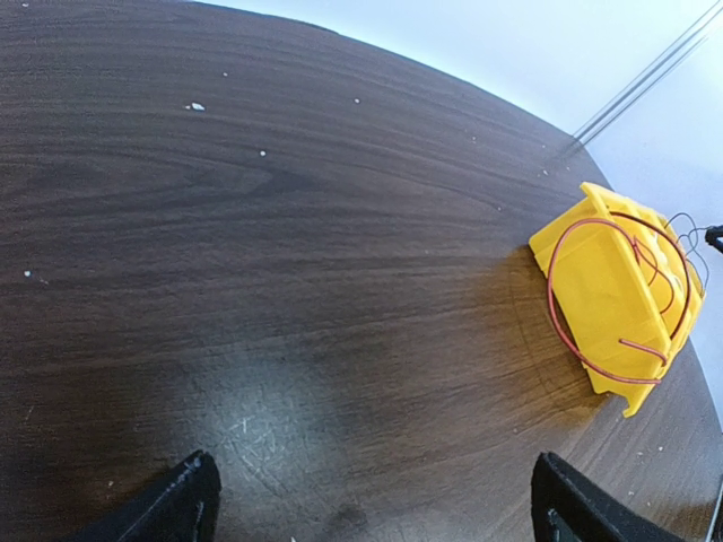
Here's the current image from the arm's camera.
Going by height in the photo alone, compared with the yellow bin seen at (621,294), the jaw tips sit lower.
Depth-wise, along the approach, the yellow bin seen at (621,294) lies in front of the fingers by 0.155 meters.
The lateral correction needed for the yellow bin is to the right.
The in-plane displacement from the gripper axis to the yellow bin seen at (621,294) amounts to 0.184 meters right and 0.021 meters down.
